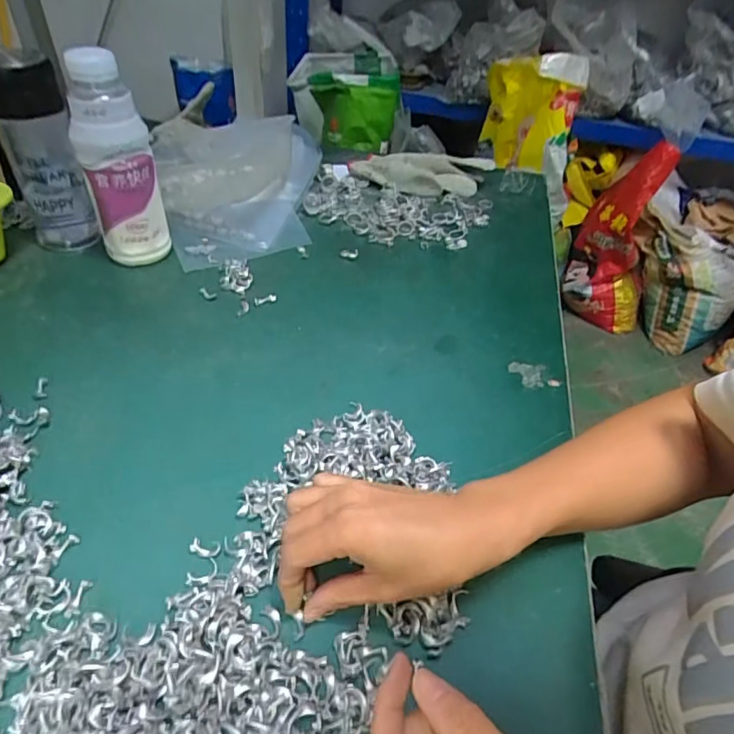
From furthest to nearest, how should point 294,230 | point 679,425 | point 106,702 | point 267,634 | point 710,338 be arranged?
point 710,338 → point 294,230 → point 679,425 → point 267,634 → point 106,702

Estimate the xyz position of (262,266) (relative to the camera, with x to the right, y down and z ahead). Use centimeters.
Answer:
(-11.6, -11.1, 56.4)

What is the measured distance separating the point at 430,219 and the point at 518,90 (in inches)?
40.88

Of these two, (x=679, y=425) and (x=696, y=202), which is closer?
(x=679, y=425)

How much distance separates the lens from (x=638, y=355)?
5.726ft

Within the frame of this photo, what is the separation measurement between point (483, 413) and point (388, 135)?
1.446 m

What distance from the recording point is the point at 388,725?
21.1 centimetres

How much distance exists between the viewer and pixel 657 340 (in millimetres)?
1749

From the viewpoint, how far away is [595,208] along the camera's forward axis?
5.461ft

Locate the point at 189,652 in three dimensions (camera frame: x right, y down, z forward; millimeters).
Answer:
(-94, 152, 272)

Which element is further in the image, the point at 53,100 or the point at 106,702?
the point at 53,100

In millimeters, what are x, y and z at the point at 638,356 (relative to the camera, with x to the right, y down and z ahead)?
(926, -36, 1746)

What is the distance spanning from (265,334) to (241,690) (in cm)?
29.9

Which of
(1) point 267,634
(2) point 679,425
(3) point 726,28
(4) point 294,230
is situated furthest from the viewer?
(3) point 726,28

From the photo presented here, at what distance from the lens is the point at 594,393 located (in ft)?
5.086

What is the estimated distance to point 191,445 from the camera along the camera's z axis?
388 mm

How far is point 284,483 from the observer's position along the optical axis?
1.170ft

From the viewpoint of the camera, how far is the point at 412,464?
37.2 cm

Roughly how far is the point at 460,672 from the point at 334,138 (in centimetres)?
159.9

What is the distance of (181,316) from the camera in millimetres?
500

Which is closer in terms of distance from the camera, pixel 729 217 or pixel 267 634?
pixel 267 634

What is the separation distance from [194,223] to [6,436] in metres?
0.332

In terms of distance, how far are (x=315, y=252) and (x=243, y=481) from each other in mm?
317
